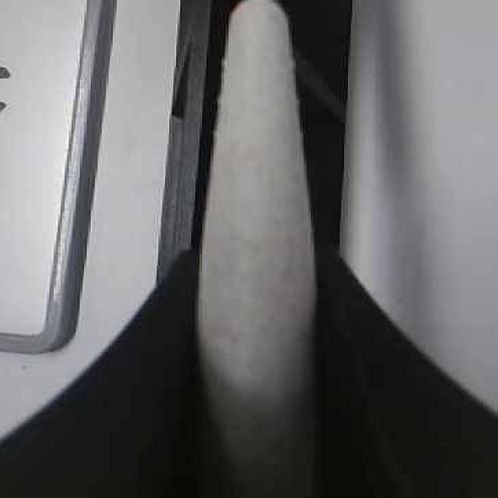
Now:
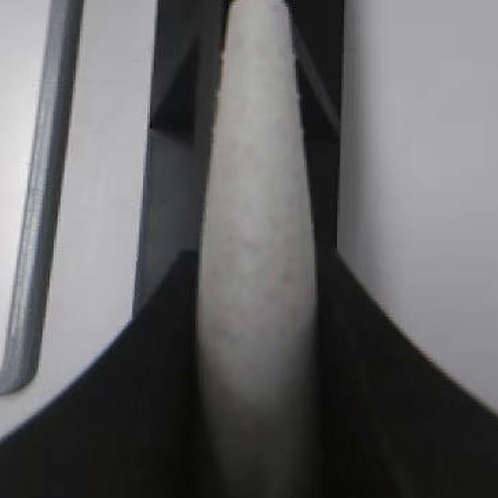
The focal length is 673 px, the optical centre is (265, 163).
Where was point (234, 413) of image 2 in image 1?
moved
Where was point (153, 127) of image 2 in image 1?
[176, 115]
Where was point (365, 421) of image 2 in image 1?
on the gripper
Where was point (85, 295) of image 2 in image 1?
[117, 267]
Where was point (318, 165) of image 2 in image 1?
[325, 152]
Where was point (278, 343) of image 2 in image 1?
moved
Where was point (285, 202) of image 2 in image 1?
moved
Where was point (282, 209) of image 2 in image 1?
moved
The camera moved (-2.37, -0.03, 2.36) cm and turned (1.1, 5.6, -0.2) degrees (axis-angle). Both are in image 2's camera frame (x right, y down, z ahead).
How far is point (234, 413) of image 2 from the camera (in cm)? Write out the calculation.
Match in image 1: it moved, so can't triangulate
Depth by eye ≈ 8.6 cm
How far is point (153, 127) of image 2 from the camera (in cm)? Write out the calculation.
Match in image 1: (176, 115)
Lens distortion: small
Without the rotation = (176, 115) rotated by (-1.1, -5.6, 0.2) degrees = (108, 127)
Shift in x = 108 − 153 = -45 px
Pixels from centre = 108 − 265 = -157 px
Depth = (focal length × move right − pixels from centre × move ahead) ÷ shift = (673 × (-2.37) − (-157) × 2.36) ÷ (-45) = (-1595.01 − (-370.52)) ÷ (-45) = -1224.49 ÷ (-45) = 27.2 cm
